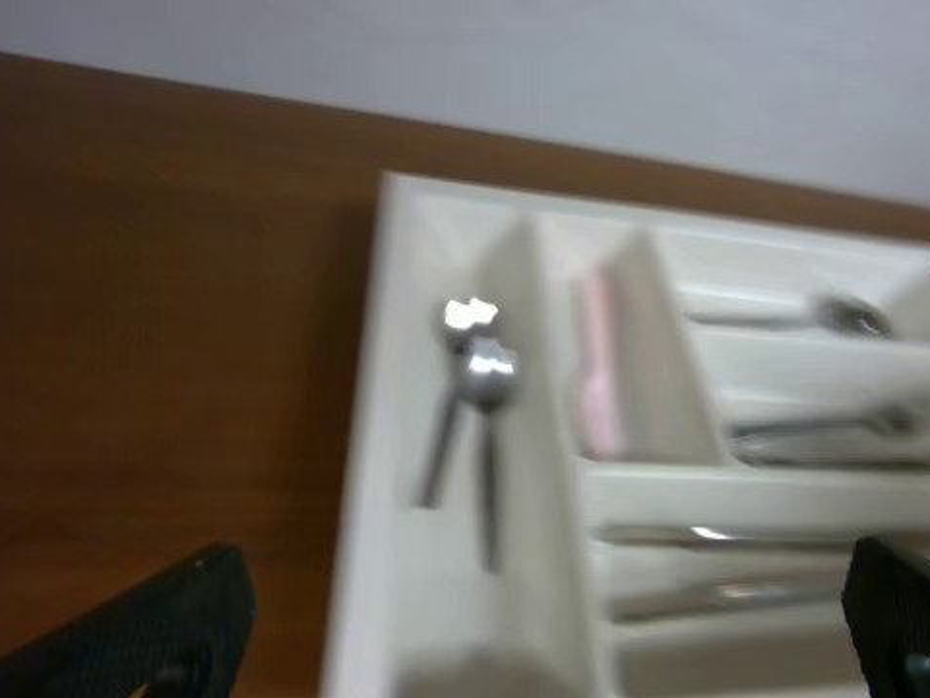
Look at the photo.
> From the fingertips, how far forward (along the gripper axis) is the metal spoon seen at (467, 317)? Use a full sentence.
The forward offset of the metal spoon seen at (467, 317) from the gripper's fingertips along the gripper's axis is 278 mm.
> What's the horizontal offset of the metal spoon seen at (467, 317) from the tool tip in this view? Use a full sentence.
In the left-right direction, the metal spoon seen at (467, 317) is displaced from the claw by 52 mm to the left.
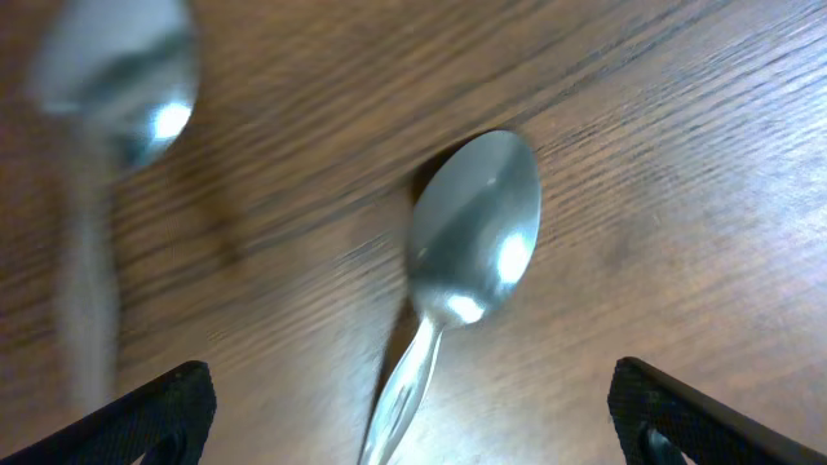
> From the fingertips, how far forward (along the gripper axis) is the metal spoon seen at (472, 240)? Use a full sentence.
The forward offset of the metal spoon seen at (472, 240) from the gripper's fingertips along the gripper's axis is 14 mm.
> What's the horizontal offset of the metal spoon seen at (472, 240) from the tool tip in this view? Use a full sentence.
In the left-right direction, the metal spoon seen at (472, 240) is displaced from the claw by 14 mm to the right.
